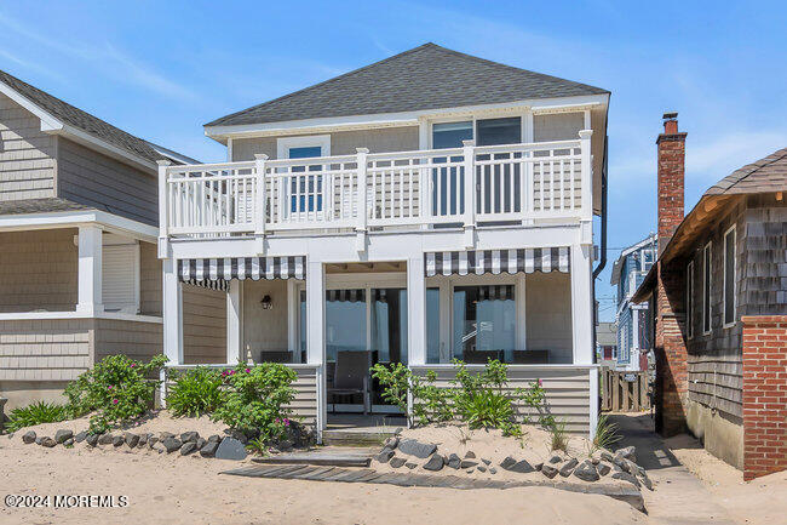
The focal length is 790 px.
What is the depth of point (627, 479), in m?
8.60
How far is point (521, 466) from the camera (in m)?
8.70
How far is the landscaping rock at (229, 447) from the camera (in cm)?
965.6
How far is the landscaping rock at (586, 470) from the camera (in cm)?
853.1
